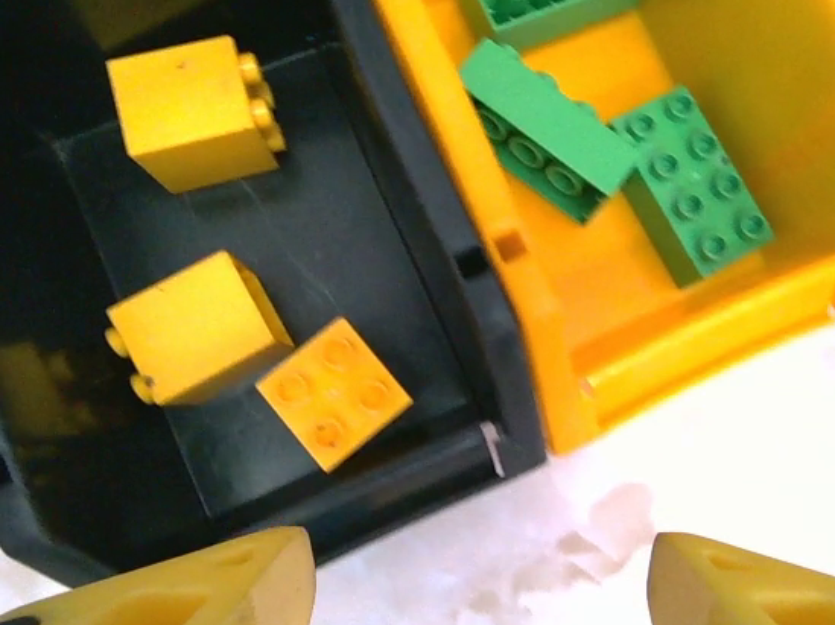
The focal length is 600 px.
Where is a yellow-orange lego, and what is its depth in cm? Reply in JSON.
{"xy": [332, 391], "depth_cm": 16.9}
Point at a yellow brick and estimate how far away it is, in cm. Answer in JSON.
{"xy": [193, 102], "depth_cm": 18.2}
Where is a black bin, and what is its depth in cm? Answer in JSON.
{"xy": [116, 482], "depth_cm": 15.8}
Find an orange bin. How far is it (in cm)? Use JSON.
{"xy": [812, 98], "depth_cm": 17.4}
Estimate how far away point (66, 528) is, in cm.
13.1
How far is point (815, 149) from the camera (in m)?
0.181
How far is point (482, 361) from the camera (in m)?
0.149
